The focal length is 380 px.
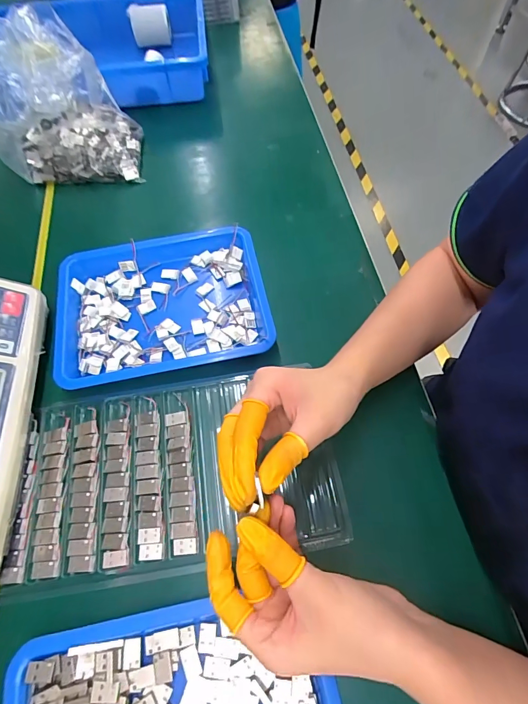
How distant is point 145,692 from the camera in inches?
9.82

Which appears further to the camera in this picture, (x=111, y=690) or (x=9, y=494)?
(x=9, y=494)

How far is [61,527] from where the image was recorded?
0.308 meters

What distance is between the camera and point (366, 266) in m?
0.434

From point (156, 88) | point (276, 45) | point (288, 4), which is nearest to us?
point (156, 88)

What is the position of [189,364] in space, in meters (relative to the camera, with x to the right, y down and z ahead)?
(-0.071, 0.012, 0.361)

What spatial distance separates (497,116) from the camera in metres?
1.878

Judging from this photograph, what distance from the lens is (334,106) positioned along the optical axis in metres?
1.959

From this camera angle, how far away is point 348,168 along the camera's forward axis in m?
1.669

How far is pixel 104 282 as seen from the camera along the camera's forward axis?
0.435 m

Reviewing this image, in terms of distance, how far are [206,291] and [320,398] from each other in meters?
0.220

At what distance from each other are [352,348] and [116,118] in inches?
18.87

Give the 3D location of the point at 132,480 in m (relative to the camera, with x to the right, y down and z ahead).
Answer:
(-0.115, 0.113, 0.325)

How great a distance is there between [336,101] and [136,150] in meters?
1.817

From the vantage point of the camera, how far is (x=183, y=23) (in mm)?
708

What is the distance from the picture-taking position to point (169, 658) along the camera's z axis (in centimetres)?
26.1

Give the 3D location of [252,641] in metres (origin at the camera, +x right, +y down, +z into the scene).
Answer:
(-0.007, 0.166, 0.210)

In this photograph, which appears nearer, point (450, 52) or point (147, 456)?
point (147, 456)

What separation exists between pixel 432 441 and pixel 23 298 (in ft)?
1.397

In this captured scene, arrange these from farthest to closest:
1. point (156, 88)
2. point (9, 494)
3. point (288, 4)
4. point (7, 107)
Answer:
point (288, 4), point (156, 88), point (7, 107), point (9, 494)

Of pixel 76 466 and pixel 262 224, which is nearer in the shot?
pixel 76 466

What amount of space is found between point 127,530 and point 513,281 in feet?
1.116

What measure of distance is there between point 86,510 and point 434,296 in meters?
0.362
